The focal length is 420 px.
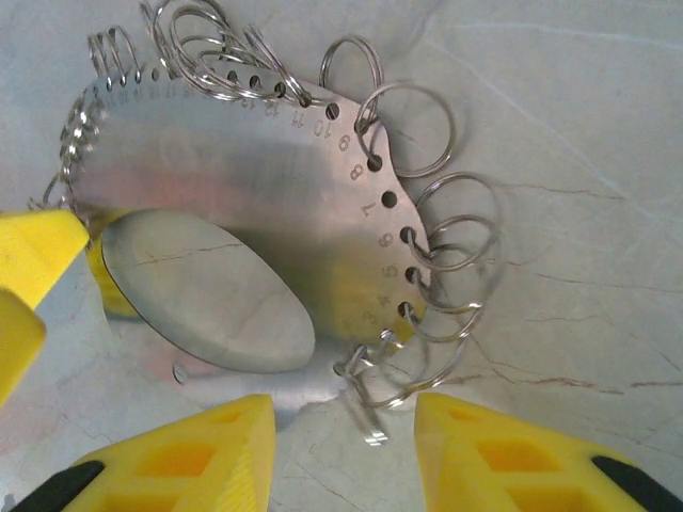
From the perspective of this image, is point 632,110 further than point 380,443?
No

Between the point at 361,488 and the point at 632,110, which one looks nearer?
the point at 632,110

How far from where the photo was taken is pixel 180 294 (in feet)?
0.53

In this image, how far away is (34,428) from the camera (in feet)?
0.92

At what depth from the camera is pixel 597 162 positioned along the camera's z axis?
80mm

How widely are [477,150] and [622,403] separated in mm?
60

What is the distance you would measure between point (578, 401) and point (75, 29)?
0.741ft

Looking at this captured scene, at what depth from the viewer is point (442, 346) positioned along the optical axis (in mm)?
104

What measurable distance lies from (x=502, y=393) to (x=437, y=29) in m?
0.08

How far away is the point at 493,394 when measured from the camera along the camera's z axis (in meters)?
0.10

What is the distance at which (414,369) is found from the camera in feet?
0.36

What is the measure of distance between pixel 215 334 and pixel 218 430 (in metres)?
0.08

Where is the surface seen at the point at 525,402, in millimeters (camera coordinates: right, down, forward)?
(43, 33, 94)

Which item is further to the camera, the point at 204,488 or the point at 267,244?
the point at 267,244

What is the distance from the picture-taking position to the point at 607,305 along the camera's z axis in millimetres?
82

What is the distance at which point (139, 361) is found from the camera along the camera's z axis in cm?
18.7

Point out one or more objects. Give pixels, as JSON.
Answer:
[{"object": "keyring", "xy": [247, 172]}]

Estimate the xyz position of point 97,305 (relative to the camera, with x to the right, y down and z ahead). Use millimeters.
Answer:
(-116, 23, 202)
